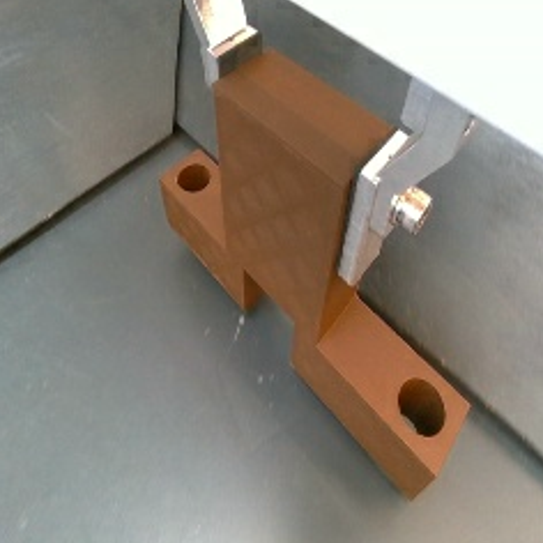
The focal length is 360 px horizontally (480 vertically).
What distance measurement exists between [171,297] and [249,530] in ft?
0.360

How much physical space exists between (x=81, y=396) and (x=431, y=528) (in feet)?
0.585

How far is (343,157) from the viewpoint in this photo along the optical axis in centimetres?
12.0

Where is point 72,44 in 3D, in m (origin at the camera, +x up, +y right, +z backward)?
(0.121, -0.142, -0.252)

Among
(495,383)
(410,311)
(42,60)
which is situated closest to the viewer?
(495,383)

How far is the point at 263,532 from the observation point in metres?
0.159

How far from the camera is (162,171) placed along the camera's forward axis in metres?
0.280

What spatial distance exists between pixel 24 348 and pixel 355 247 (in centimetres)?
19.1

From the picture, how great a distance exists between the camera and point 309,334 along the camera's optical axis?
6.74 inches

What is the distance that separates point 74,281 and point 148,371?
74 mm

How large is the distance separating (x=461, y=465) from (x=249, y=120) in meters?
0.156

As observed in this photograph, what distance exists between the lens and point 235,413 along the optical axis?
0.610ft

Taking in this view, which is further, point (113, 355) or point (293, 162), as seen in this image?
point (113, 355)

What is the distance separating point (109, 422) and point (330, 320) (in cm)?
11.8

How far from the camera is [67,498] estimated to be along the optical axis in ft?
0.541

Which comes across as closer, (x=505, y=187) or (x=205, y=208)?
(x=505, y=187)

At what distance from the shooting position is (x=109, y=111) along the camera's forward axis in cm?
26.7

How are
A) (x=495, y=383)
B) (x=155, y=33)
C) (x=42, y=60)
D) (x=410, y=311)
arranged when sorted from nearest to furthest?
(x=495, y=383), (x=410, y=311), (x=42, y=60), (x=155, y=33)

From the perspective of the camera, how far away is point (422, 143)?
0.322 ft

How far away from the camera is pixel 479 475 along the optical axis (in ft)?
0.562

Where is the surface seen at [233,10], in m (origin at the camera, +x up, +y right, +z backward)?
(0.079, -0.015, -0.144)

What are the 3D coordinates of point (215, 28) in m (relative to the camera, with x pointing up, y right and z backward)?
(0.072, -0.022, -0.141)

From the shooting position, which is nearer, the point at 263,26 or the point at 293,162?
the point at 293,162
